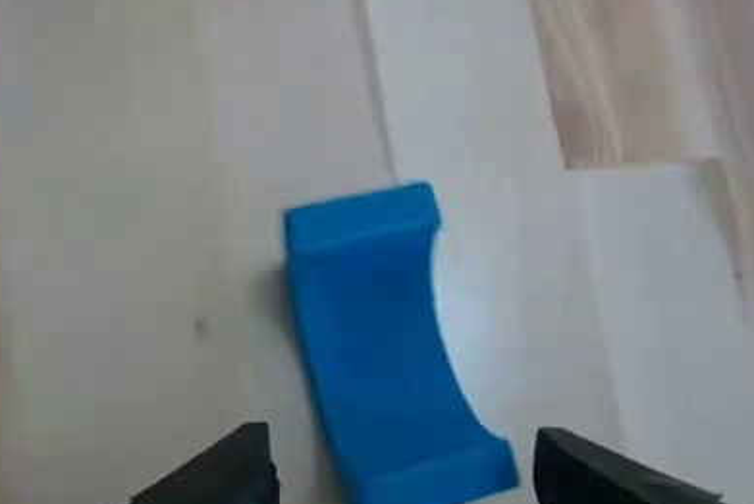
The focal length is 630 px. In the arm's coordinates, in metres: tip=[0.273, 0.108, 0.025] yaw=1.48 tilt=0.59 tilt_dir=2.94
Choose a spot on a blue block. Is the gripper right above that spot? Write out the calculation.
Blue block: pixel (421, 456)
Where the gripper would land: (406, 452)
Gap right in the picture ≈ 0.003 m
Gap up in the picture ≈ -0.001 m
Picture right, in the arm's axes = (cos(yaw), sin(yaw)) = (cos(1.48), sin(1.48)) = (0.091, 0.996)
Picture up, in the arm's axes = (-sin(yaw), cos(yaw)) = (-0.996, 0.091)
Move = gap right × picture right + gap up × picture up = 0.003 × (0.091, 0.996) + (-0.001) × (-0.996, 0.091) = (0.001, 0.003) m
Target = tip + move = (0.273, 0.108) + (0.001, 0.003) = (0.274, 0.111) m
Length of the move = √(0.001² + 0.003²) = 0.003 m
Lined up (within 0.02 m)? 0.003 < 0.02, so yes
